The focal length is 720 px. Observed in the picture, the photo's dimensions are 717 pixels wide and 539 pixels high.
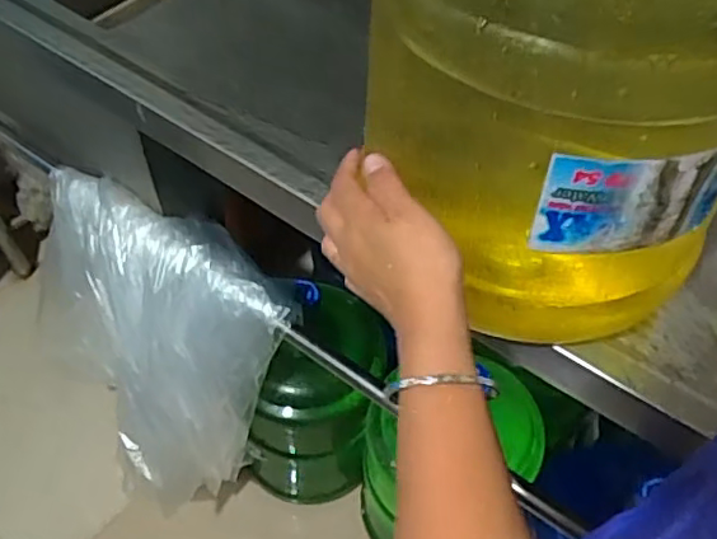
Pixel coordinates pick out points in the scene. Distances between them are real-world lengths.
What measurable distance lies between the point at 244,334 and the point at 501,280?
47.1 cm

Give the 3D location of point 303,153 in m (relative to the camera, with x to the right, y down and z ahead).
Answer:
(-0.049, -0.104, 0.639)

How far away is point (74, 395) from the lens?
1.504 metres

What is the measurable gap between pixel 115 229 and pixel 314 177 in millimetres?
439

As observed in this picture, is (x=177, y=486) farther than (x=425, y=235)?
Yes

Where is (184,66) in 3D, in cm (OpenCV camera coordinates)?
(-18.1, -21.2, 74.9)

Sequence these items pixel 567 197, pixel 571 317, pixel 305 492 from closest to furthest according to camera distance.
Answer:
pixel 567 197 → pixel 571 317 → pixel 305 492

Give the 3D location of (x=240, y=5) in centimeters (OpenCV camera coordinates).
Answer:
(-12.7, -28.6, 77.7)

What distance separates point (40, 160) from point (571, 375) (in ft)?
2.816

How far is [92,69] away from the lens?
708 mm

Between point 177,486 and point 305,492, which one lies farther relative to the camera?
point 305,492

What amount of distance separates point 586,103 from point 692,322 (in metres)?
0.259

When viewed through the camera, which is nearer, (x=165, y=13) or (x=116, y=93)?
(x=116, y=93)

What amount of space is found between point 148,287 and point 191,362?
0.116m

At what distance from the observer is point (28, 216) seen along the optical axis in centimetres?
147.9

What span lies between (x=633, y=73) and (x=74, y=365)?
117.6 cm

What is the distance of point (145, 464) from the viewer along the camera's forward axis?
1070 millimetres

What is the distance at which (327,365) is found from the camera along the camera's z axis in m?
0.848

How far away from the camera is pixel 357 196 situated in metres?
0.446

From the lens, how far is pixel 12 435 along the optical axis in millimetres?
1419

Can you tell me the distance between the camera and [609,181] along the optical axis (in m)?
0.381

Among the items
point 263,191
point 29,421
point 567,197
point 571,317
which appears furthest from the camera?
point 29,421

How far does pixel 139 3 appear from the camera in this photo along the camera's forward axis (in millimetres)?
1365
